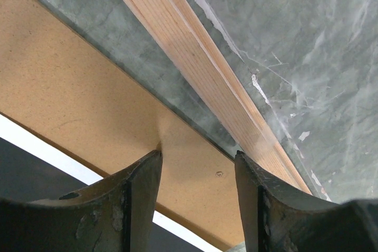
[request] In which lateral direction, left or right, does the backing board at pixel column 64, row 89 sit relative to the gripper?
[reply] left
